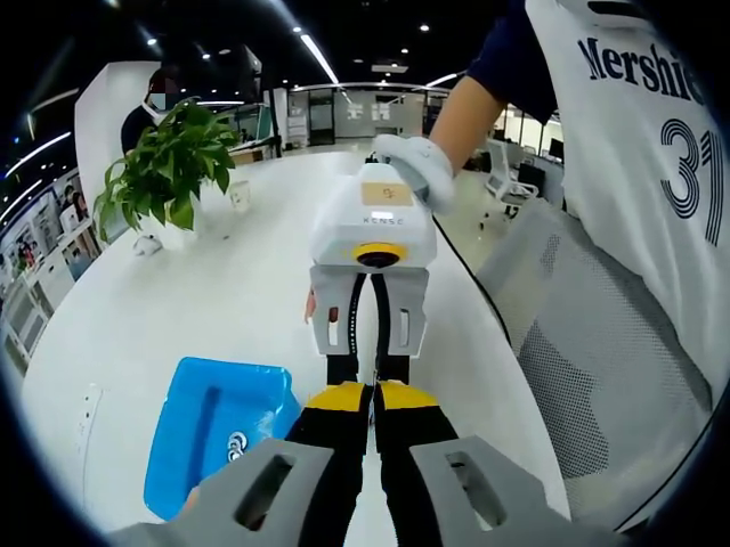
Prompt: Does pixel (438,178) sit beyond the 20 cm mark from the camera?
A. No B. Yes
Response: A. No

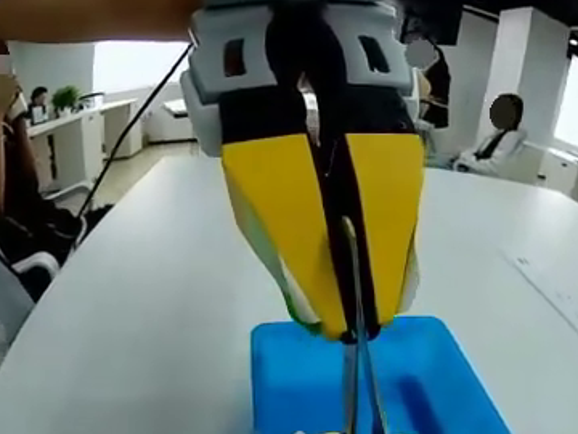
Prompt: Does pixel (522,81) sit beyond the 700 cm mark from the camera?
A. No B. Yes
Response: A. No

